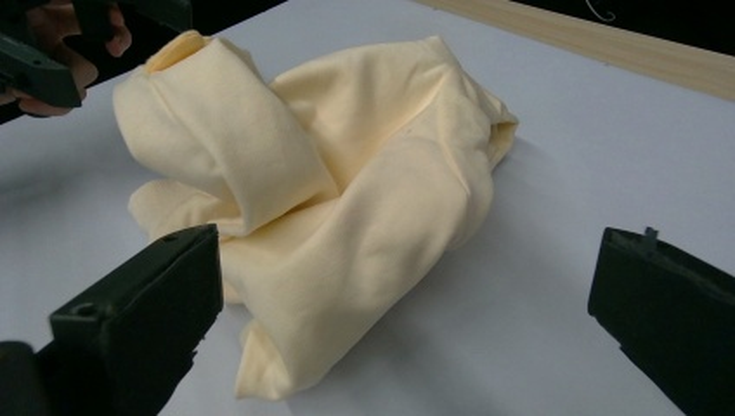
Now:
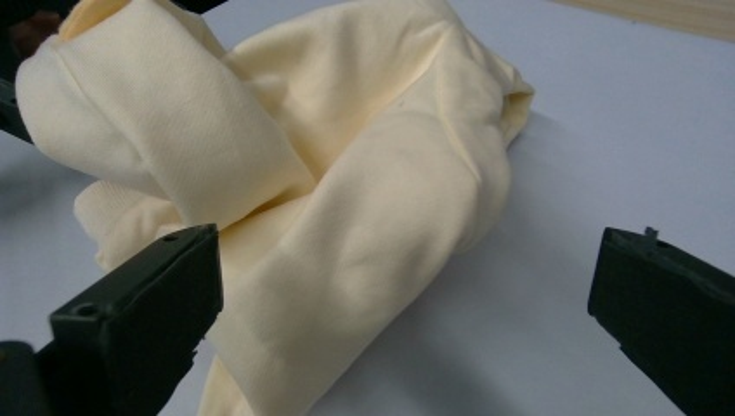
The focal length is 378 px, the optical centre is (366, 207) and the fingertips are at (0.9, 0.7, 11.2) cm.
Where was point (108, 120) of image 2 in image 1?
[193, 136]
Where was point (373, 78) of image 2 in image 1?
[387, 108]
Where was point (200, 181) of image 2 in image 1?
[257, 184]
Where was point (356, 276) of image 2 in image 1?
[371, 263]
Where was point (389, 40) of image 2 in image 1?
[400, 78]
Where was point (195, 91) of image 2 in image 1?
[255, 116]
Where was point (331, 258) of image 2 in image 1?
[353, 249]
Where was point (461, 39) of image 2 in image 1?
[459, 79]
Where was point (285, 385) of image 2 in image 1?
[312, 347]
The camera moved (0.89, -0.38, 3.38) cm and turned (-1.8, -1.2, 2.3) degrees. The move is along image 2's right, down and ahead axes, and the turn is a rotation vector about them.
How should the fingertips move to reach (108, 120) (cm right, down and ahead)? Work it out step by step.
Match in image 1: (193, 136)
Lens distortion: small
Corrected for the turn = (193, 136) rotated by (1.8, 1.2, -2.3) degrees = (199, 131)
Parallax in x = 199 − 108 = 91 px
Pixels from centre = 199 − 366 = -167 px
Depth = (focal length × move right − pixels from centre × move ahead) ÷ parallax = (378 × 0.89 − (-167) × 3.38) ÷ 91 = (336.42 − (-564.46)) ÷ 91 = 900.88 ÷ 91 = 9.9 cm
Right of the camera = (x − centre x) × depth ÷ focal length = (108 − 366) × 9.9 ÷ 378 = -6.8 cm
Down from the camera = (y − centre y) × depth ÷ focal length = (120 − 207) × 9.9 ÷ 378 = -2.3 cm
From the fingertips = (right, down, depth) − fingertips = (-6.8, -2.3, 9.9) − (0.9, 0.7, 11.2) = (-7.7, -3.0, -1.3) cm
Is that point where the fingertips would close? no
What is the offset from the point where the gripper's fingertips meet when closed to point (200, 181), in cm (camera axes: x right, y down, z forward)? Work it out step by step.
Match in image 1: (257, 184)
Lens distortion: small
Corrected for the turn = (257, 184) rotated by (1.8, 1.2, -2.3) degrees = (264, 176)
Parallax in x = 264 − 200 = 64 px
Pixels from centre = 264 − 366 = -102 px
Depth = (focal length × move right − pixels from centre × move ahead) ÷ parallax = (378 × 0.89 − (-102) × 3.38) ÷ 64 = (336.42 − (-344.76)) ÷ 64 = 681.18 ÷ 64 = 10.6 cm
Right of the camera = (x − centre x) × depth ÷ focal length = (200 − 366) × 10.6 ÷ 378 = -4.7 cm
Down from the camera = (y − centre y) × depth ÷ focal length = (181 − 207) × 10.6 ÷ 378 = -0.7 cm
From the fingertips = (right, down, depth) − fingertips = (-4.7, -0.7, 10.6) − (0.9, 0.7, 11.2) = (-5.6, -1.4, -0.6) cm
Is that point where the fingertips would close? no
